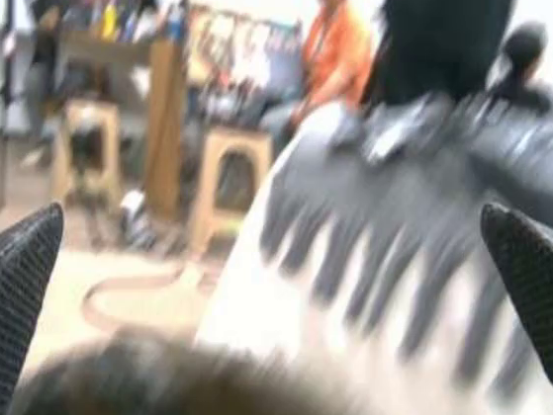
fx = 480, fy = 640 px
The surface at 254,253 sits sixty-two centimetres from the camera.
The distance separating the surface at 337,180 and the surface at 254,253 is roughly fourteen centimetres.
Of the surface at 337,180 and the surface at 475,28, the camera is closer to the surface at 337,180.
In the real scene, the surface at 321,316 and the surface at 452,0 are separated by eighty-three centimetres, point to point.
The surface at 321,316 lies at roughly fifty-two centimetres from the camera.
In this image, the depth of the surface at 296,171 is roughly fifty-nine centimetres.
The surface at 452,0 appears at a camera distance of one hundred thirteen centimetres.
